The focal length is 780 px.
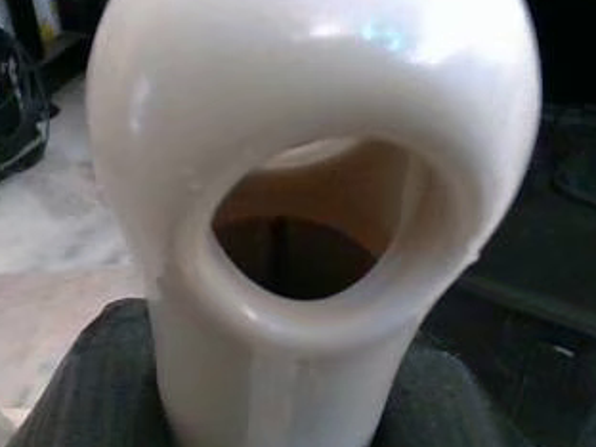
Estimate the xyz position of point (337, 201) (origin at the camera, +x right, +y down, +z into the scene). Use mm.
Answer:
(3, -2, 66)

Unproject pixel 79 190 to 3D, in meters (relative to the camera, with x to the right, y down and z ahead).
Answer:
(-0.418, -0.064, 1.453)

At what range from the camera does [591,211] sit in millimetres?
1062

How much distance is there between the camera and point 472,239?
66 mm

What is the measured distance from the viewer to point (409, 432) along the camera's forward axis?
0.072 meters

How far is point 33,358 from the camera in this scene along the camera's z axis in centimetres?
110.1

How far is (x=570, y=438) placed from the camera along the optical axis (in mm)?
978

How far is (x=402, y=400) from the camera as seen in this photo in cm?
7.6

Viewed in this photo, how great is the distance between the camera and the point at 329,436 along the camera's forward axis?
2.62 inches

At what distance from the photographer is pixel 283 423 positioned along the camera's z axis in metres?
0.064

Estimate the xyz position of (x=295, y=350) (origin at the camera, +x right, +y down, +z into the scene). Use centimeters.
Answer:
(0.0, 1.0, 5.9)

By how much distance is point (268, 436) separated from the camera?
6.6 cm
